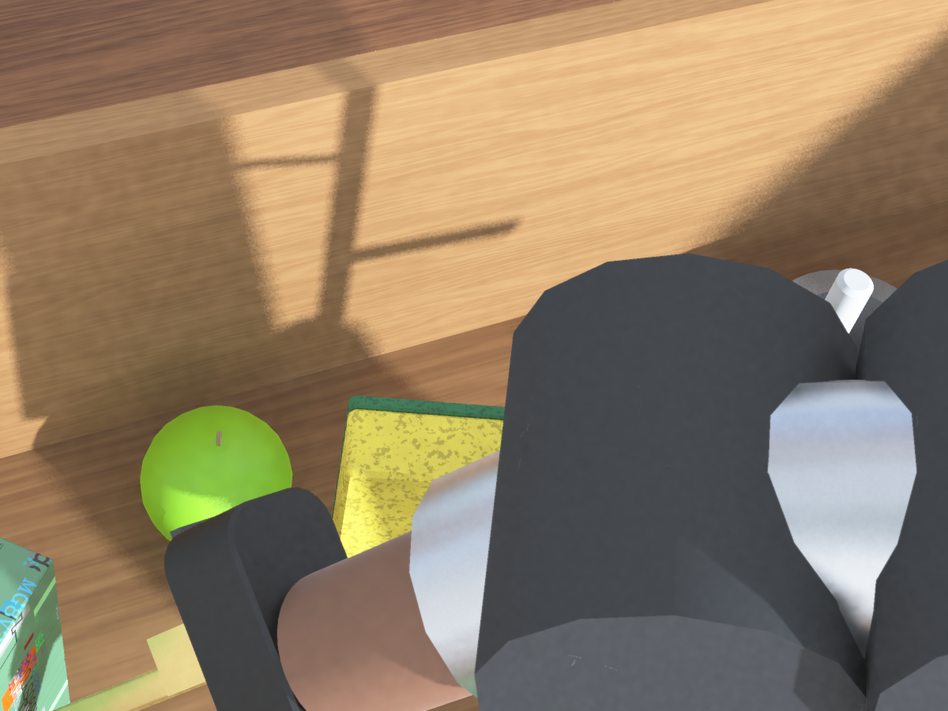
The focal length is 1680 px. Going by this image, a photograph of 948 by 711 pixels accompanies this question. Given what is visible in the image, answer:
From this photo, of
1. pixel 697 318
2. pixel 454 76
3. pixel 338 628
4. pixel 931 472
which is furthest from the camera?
pixel 454 76

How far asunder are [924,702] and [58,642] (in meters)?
0.39

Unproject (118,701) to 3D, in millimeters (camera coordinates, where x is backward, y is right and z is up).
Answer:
(-636, -135, -131)

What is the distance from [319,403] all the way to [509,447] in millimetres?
452

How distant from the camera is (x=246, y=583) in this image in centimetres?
56.6

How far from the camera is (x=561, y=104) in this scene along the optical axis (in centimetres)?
83.6

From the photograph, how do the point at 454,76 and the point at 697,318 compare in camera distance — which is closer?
the point at 697,318

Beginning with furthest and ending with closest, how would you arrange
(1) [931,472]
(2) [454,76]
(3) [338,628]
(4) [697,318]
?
1. (2) [454,76]
2. (3) [338,628]
3. (4) [697,318]
4. (1) [931,472]

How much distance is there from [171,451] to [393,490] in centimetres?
19.7

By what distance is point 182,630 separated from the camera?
608mm

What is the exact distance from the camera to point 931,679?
16.10 inches

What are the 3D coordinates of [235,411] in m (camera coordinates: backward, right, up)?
(-0.851, -0.121, -0.028)

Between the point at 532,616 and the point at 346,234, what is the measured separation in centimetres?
43.8

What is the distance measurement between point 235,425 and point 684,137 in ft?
0.94

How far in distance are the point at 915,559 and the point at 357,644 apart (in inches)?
7.59

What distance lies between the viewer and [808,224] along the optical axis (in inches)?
41.14

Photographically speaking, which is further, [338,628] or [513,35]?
[513,35]

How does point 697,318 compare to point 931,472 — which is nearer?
point 931,472

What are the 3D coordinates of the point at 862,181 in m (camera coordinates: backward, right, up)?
(-1.028, 0.238, 0.107)

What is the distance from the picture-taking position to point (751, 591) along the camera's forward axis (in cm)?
42.7

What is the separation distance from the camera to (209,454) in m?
0.82

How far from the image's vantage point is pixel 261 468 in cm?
83.2

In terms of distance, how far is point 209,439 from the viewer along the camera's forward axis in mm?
830
